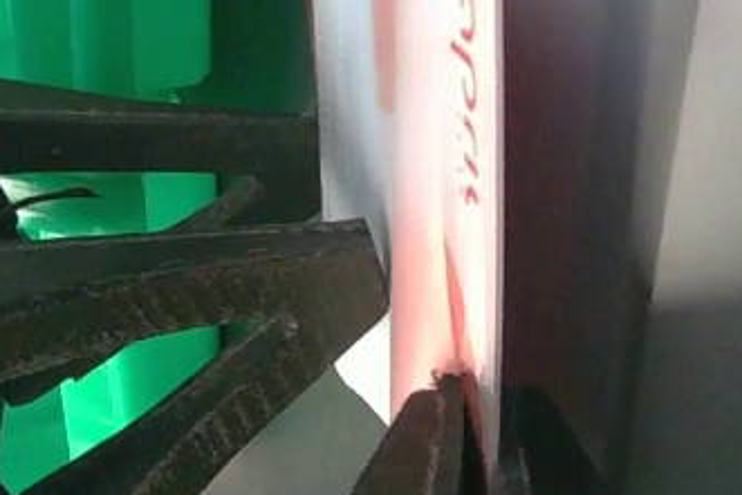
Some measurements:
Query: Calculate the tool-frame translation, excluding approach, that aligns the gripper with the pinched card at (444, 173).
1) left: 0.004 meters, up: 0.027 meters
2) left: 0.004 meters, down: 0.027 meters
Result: 1
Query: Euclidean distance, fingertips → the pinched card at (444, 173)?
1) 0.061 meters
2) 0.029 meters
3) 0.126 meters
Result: 2
